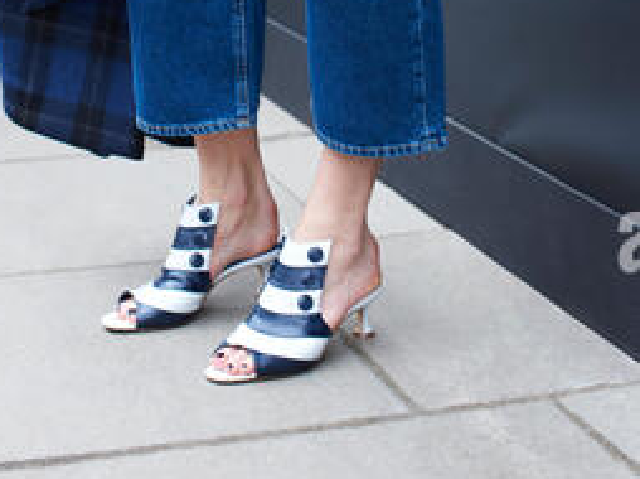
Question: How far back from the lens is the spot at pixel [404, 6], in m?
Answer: The photo places the spot at pixel [404, 6] at a depth of 2.09 m.

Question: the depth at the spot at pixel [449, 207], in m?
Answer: The camera is separated from the spot at pixel [449, 207] by 2.57 m.

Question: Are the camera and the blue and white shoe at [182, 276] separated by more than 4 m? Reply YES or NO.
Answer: NO

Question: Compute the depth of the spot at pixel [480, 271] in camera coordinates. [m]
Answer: Along the camera's viewing axis, the spot at pixel [480, 271] is 2.42 m out.

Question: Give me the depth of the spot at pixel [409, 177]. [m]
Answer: By my estimate, the spot at pixel [409, 177] is 2.68 m from the camera.

